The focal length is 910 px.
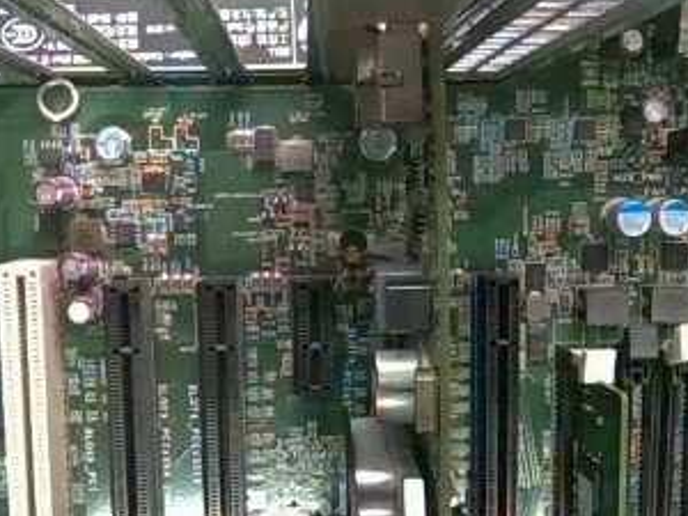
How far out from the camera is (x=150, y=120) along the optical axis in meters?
0.20

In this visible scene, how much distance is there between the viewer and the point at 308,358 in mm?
202

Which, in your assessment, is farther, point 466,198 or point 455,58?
point 466,198

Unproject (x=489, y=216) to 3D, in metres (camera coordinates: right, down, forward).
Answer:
(0.033, -0.009, 0.204)

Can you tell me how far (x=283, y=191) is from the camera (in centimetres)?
20.2

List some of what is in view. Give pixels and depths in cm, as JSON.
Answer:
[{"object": "gpu", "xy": [393, 501], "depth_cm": 13.7}, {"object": "green motherboard", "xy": [235, 175], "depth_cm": 20.1}]

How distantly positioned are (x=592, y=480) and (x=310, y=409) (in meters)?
0.06

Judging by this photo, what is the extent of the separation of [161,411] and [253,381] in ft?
0.07

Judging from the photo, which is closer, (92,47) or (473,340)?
(92,47)

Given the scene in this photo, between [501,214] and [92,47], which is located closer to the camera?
[92,47]

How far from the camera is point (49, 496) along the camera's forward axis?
0.636 feet

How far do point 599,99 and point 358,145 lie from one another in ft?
0.18

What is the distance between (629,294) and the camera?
0.675 feet

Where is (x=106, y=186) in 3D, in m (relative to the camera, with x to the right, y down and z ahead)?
(-0.052, -0.016, 0.200)

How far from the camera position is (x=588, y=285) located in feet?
0.68

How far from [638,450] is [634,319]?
0.03m

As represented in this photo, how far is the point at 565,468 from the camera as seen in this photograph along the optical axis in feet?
0.67

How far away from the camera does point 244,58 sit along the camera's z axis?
0.18 meters
